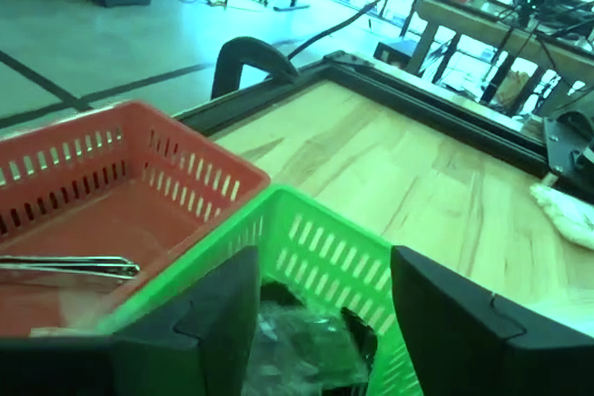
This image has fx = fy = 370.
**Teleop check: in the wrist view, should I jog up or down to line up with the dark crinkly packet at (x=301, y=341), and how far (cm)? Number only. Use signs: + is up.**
-6.3

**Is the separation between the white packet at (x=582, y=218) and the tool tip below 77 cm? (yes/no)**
Yes.

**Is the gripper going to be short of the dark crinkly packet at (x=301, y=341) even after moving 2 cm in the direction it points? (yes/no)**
Yes.

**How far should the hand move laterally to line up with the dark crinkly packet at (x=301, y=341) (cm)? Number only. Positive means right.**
-0.9

